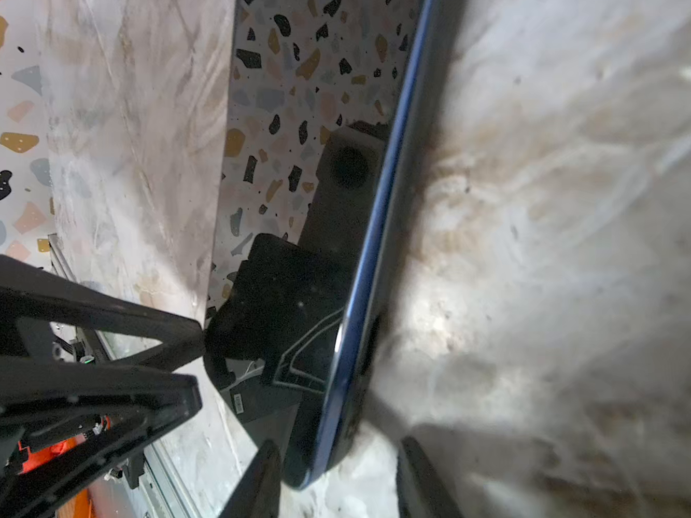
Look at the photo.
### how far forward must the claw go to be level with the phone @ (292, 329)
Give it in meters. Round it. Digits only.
0.03

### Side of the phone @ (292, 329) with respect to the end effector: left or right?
left

